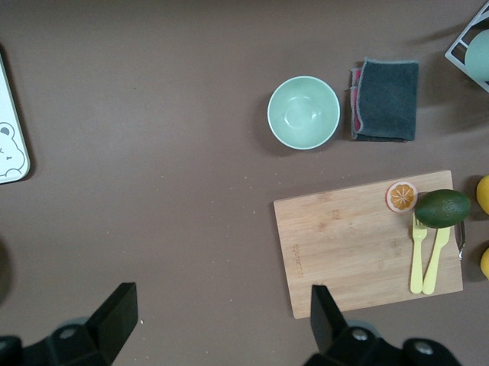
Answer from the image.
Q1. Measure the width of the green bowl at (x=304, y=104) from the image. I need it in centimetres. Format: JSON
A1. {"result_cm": 11.9}

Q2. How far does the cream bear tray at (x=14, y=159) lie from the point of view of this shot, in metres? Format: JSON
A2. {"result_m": 0.561}

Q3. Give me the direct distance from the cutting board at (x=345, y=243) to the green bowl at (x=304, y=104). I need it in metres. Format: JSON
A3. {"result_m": 0.268}

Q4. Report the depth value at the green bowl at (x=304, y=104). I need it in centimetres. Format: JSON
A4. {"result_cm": 52.4}

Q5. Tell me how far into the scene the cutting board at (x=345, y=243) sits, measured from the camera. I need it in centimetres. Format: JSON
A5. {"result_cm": 55.3}

